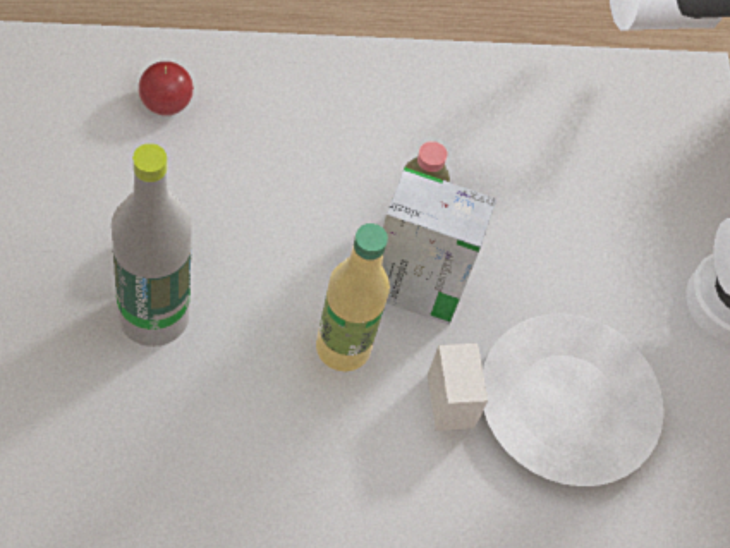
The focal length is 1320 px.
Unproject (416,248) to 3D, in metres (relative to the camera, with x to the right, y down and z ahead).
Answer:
(0.052, -0.026, 1.333)

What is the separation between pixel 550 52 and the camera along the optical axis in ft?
5.414

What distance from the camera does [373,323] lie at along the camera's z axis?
1317mm

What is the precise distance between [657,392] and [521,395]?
0.475 ft

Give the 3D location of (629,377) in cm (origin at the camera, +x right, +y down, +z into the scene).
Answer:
(28.5, 11.1, 142.8)

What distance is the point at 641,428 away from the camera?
4.585ft

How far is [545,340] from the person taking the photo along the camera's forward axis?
1.437 metres

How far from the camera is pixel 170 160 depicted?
1.502 m

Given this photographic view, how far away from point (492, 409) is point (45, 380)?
46.3 centimetres

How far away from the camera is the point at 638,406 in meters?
1.412

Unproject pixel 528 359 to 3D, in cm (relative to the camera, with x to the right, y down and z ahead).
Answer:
(17.6, 9.3, 142.8)

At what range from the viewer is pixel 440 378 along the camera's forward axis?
1.347 metres

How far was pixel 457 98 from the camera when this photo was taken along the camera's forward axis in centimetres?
159.6

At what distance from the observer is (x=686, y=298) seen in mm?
1494

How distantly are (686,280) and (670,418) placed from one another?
175 mm
